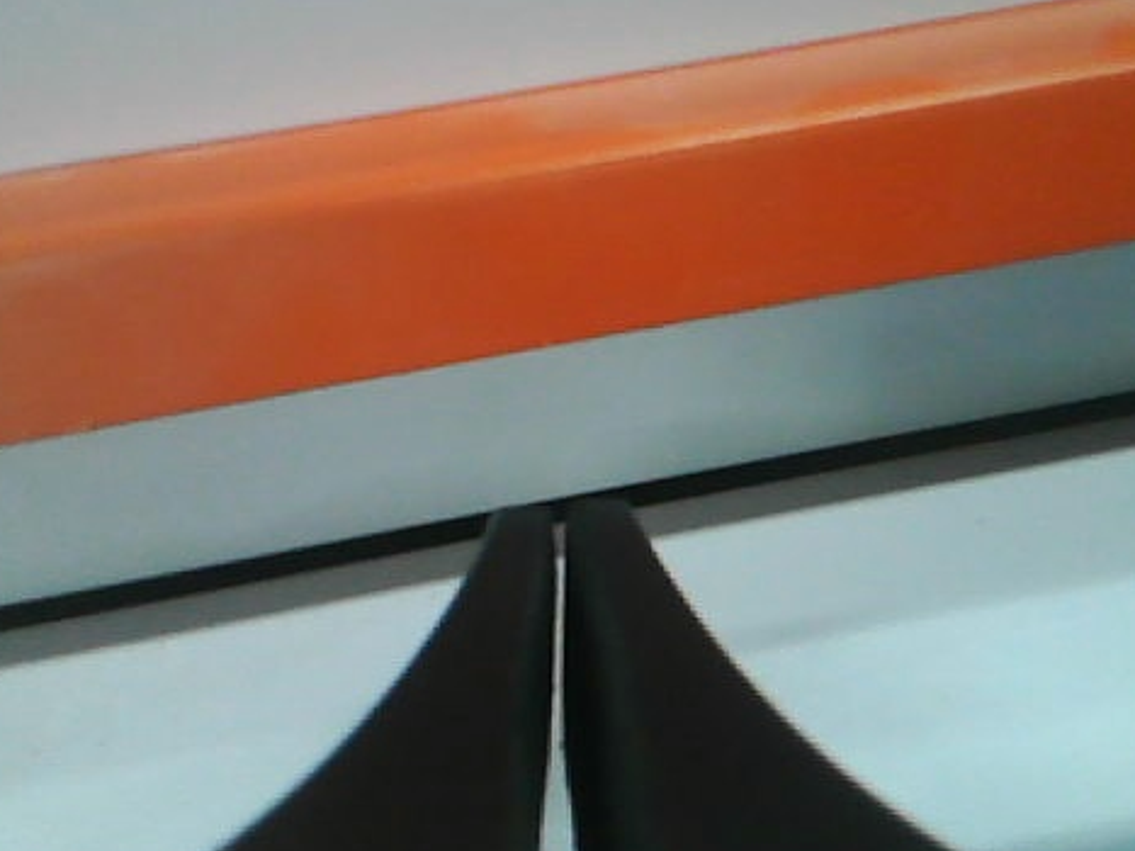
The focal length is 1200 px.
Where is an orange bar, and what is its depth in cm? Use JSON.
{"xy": [139, 288], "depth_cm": 12.8}
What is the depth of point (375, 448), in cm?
16.6
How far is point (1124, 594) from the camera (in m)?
0.158
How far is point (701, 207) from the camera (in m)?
0.135
